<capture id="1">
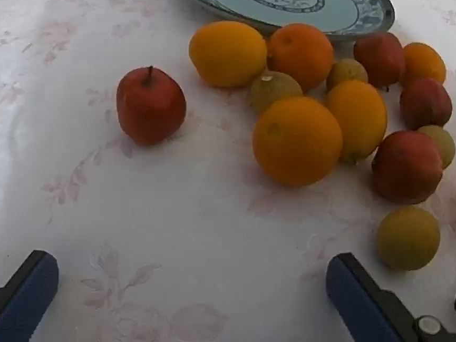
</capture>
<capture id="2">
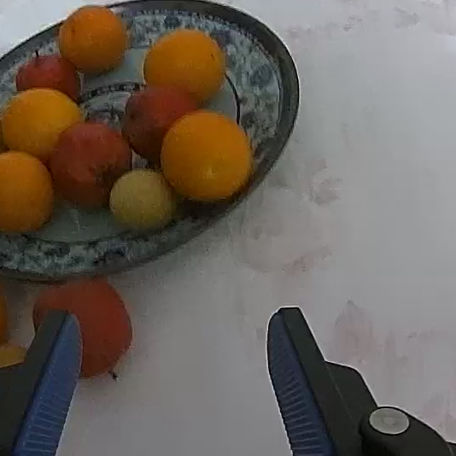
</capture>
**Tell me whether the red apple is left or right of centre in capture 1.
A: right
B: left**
B

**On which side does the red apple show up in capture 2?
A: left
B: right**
A

